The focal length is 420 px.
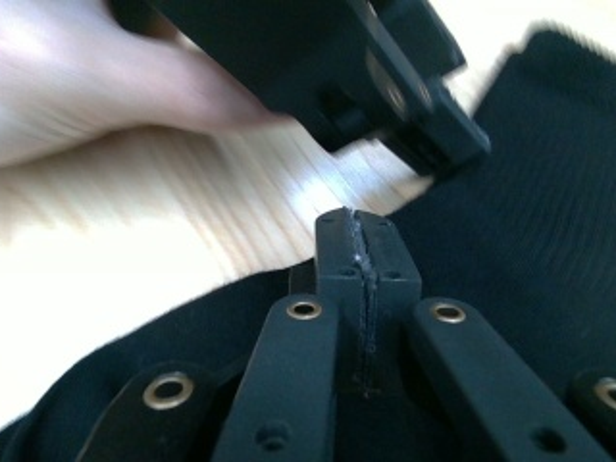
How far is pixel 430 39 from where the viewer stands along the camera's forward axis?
0.147m

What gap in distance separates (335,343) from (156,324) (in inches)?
2.38

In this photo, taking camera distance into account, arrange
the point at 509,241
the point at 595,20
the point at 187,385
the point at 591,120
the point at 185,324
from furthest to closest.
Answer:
the point at 595,20 > the point at 591,120 > the point at 509,241 > the point at 185,324 > the point at 187,385

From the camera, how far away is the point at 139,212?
0.462 ft

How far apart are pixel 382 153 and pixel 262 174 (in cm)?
4.7

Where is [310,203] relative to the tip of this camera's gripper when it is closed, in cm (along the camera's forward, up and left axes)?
(3.5, 1.6, 1.0)

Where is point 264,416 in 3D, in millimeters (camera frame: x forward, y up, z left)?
(49, -22, 5)

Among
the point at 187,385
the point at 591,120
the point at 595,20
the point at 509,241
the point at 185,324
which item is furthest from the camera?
the point at 595,20

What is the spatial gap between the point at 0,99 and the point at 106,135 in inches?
1.89

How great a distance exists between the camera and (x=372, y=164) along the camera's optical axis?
0.158 meters

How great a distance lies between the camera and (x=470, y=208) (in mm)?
148

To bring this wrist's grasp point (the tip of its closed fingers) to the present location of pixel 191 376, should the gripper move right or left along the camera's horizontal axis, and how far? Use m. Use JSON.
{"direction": "left", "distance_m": 0.028}

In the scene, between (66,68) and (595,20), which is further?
(595,20)

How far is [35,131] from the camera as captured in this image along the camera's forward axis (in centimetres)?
11.8

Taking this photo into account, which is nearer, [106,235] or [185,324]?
[185,324]

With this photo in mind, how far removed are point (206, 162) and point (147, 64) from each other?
5.0 cm

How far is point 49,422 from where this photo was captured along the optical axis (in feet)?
0.294

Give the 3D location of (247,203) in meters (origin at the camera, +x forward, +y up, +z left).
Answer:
(0.146, 0.010, 0.021)

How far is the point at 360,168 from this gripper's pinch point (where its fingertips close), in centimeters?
5.4

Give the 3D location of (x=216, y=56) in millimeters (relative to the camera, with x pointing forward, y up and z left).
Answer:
(84, 35, 18)

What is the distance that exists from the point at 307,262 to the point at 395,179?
0.060 m

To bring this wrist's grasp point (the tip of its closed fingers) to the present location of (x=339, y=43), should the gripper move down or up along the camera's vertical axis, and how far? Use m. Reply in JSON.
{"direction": "up", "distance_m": 0.042}

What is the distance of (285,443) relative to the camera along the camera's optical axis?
46mm

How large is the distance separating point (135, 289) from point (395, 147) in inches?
3.59

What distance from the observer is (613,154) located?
0.554ft

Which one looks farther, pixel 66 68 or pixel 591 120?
pixel 591 120

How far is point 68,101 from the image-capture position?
110 mm
